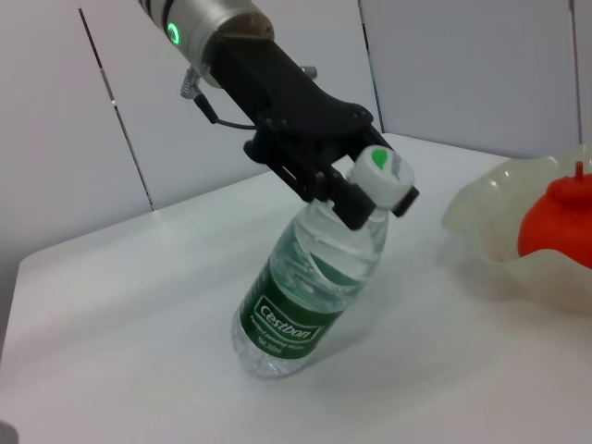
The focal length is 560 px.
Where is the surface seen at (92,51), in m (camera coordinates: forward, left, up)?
(0.769, 0.286, 0.234)

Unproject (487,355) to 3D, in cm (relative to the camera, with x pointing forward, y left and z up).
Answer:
(36.3, -11.9, -8.5)

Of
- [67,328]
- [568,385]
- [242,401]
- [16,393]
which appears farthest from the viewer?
[67,328]

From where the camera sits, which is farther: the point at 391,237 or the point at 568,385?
the point at 391,237

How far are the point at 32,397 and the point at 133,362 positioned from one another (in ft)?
0.266

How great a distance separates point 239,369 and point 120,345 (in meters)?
0.137

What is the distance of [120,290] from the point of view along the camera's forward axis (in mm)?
605

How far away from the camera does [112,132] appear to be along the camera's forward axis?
2.657 ft

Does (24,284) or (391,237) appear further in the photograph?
(24,284)

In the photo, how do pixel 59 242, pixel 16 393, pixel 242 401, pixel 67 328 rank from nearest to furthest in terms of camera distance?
pixel 242 401, pixel 16 393, pixel 67 328, pixel 59 242

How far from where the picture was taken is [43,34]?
2.422 ft

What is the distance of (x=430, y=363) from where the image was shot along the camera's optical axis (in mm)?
369

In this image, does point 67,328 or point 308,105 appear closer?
point 308,105

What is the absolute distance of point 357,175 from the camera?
310mm

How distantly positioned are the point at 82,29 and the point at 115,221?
10.78 inches

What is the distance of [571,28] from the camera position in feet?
1.801

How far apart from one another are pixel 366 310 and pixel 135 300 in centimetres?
25.6

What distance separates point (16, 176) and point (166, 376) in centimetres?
48.4

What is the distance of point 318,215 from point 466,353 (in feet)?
0.468

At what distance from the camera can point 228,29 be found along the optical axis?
0.343 metres

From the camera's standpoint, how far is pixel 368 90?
0.923 meters

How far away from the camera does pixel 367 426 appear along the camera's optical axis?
0.331 m

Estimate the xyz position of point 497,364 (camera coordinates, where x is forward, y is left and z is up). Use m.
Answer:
(0.353, -0.122, -0.089)
